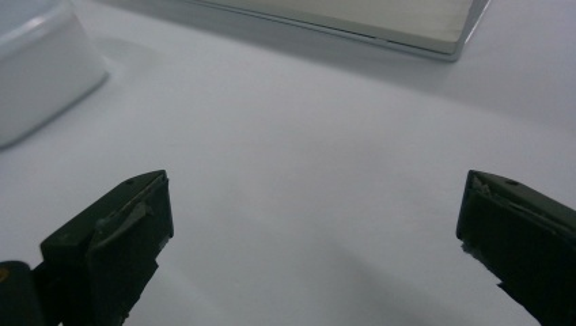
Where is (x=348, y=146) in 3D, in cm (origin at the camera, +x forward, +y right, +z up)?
(18.4, 3.8, 1.0)

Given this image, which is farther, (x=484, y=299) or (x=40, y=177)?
(x=40, y=177)

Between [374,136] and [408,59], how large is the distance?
0.285ft

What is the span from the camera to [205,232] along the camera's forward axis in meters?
0.159

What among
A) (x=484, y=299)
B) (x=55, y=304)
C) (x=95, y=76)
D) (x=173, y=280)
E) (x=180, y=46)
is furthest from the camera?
(x=180, y=46)

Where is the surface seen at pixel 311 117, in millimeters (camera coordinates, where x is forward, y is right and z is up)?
(204, 17, 31)

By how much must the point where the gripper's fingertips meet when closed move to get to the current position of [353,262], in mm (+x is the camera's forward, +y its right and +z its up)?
(27, 23, -41)

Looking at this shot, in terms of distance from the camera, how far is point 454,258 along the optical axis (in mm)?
135

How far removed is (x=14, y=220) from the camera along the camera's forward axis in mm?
179

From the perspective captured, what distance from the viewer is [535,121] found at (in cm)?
17.7

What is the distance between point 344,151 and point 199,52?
0.180 meters

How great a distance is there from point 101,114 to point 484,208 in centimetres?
25.9

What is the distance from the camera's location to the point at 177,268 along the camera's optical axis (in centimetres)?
14.8

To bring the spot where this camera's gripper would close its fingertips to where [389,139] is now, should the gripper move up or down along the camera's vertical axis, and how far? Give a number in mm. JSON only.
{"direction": "up", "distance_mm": 21}

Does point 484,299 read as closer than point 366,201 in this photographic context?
Yes

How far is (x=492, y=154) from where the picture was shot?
167mm

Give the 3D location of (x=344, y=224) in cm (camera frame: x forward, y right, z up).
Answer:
(15.2, 2.9, -3.2)

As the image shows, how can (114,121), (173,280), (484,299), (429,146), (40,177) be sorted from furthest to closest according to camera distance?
(114,121) → (40,177) → (429,146) → (173,280) → (484,299)

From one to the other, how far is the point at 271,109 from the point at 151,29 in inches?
7.96

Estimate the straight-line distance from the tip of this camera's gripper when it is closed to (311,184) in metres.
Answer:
0.058

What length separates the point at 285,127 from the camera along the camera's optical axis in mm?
201

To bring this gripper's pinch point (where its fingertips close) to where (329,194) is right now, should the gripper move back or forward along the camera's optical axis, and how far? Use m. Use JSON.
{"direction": "forward", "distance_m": 0.052}

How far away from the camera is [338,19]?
251 mm

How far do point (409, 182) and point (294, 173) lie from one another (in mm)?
65

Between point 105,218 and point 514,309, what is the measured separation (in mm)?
152

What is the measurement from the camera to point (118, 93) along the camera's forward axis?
25.0 centimetres

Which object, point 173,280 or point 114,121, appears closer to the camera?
point 173,280
